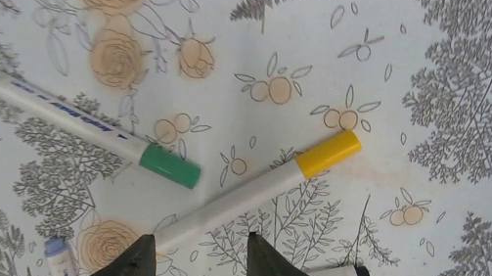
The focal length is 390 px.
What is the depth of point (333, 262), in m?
0.210
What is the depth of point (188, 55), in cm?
18.7
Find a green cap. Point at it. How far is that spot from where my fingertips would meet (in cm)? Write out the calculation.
Where the fingertips would meet: pixel (201, 242), depth ≈ 14.9 cm
Green cap: pixel (168, 166), depth ≈ 19.6 cm
Ahead = object depth - fingertip depth = 19.6 - 14.9 = 4.7 cm
Right of the fingertips ≈ -1.7 cm
Down from the fingertips ≈ -3.2 cm
Total distance = √(ahead² + right² + down²) = √(4.7² + (-1.7)² + (-3.2)²) = 5.9 cm
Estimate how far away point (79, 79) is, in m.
0.196
